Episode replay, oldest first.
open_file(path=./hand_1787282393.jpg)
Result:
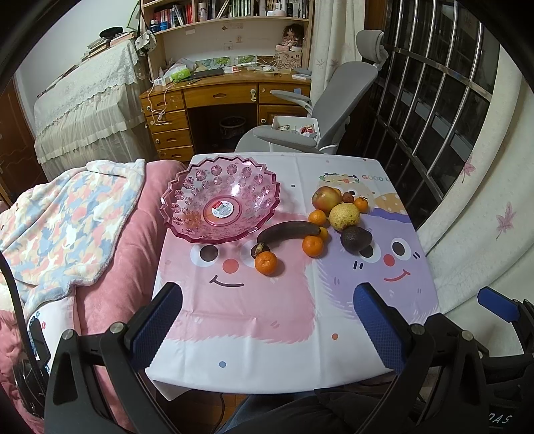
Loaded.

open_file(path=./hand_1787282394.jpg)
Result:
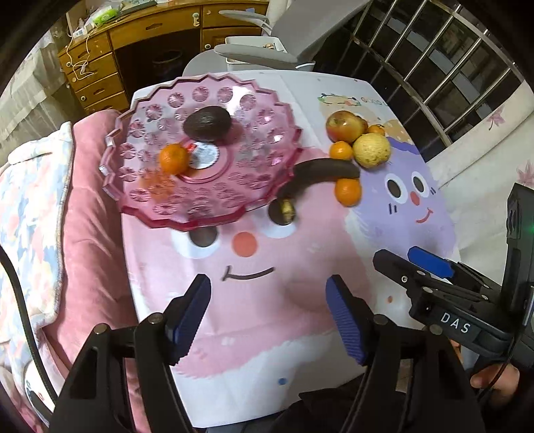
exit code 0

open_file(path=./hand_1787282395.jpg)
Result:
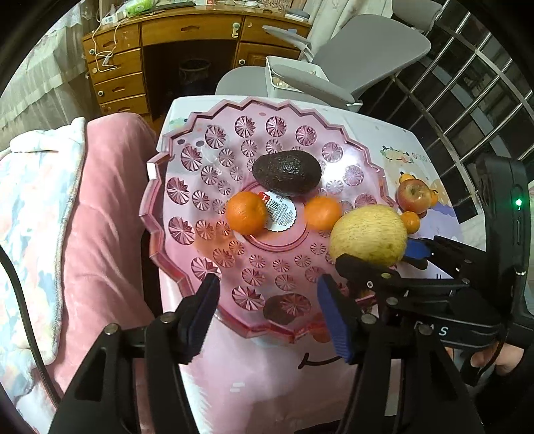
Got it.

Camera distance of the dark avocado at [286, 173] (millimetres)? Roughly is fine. 220 mm.
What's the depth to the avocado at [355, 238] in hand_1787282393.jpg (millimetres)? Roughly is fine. 400 mm.
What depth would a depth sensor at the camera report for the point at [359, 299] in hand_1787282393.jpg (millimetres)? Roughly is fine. 100 mm.
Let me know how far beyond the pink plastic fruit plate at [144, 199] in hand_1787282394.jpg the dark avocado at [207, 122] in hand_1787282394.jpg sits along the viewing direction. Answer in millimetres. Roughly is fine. 41 mm.
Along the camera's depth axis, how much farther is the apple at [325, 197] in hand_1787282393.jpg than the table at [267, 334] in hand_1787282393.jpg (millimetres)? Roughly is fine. 117 mm.
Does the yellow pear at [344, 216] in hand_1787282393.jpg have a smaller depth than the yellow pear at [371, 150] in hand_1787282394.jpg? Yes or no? No.
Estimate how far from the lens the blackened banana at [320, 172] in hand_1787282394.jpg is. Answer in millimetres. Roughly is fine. 286 mm.
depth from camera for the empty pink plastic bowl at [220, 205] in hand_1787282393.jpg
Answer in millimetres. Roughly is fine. 506 mm.
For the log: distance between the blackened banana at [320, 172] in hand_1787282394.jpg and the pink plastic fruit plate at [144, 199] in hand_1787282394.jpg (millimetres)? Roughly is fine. 242 mm.
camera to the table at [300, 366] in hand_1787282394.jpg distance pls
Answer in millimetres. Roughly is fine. 231 mm.
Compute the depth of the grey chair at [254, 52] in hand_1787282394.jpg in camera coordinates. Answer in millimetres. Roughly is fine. 393 mm.
